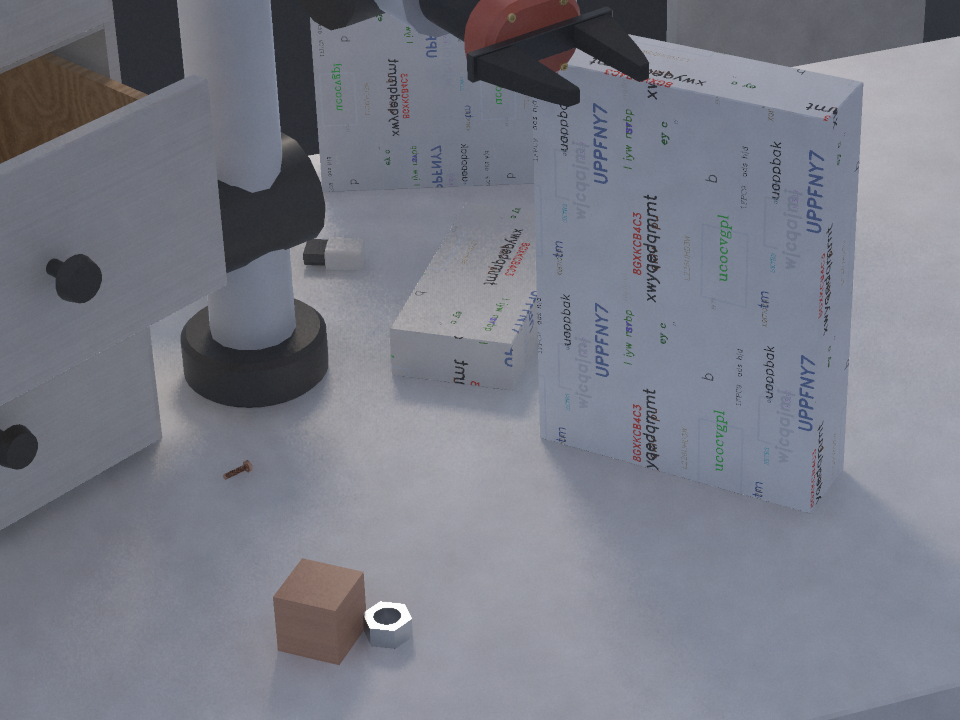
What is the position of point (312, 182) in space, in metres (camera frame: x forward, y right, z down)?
(1.714, -0.109, -0.116)

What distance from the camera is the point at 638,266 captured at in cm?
160.7

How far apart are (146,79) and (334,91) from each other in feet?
7.280

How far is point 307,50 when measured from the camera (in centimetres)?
420.2

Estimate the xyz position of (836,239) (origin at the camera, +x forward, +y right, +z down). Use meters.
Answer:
(1.554, 0.211, -0.071)

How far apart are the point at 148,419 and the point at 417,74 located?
399 mm

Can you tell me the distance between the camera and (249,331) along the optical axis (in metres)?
1.746

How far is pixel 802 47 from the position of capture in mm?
3338

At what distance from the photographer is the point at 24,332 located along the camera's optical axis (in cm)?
147.1

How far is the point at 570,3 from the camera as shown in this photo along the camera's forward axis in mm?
1399

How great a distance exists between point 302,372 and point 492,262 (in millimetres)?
170

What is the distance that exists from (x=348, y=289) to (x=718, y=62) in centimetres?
42.4

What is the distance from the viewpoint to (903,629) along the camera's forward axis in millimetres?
1536

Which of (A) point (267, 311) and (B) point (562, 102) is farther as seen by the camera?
(A) point (267, 311)

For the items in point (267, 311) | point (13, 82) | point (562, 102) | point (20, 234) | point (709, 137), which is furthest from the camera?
point (267, 311)

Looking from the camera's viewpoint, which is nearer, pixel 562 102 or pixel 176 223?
pixel 562 102

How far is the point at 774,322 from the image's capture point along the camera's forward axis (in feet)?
5.175

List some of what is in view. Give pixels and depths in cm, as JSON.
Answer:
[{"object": "nut", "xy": [387, 625], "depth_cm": 153.2}]
